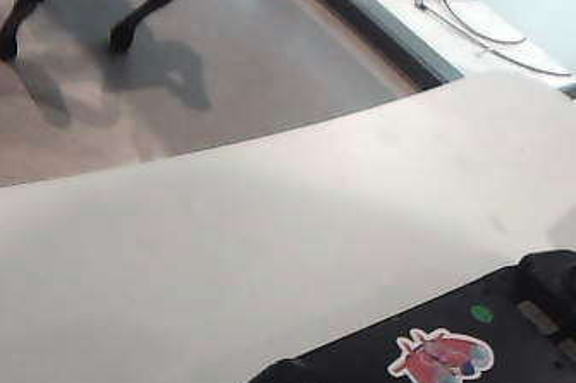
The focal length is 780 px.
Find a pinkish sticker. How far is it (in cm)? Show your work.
Position in the image: (439, 358)
Edge pixels: (401, 351), (480, 374)
Span in the image = sqrt((480 - 401)**2 + (374 - 351)**2) = 82 px
True span ~ 3.6 cm
Distance from the camera = focal length * true span / span in the image = 780 * 3.6 / 82 = 34.2 cm
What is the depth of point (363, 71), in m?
2.00
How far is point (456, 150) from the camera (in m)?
0.52
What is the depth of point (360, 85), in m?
1.95
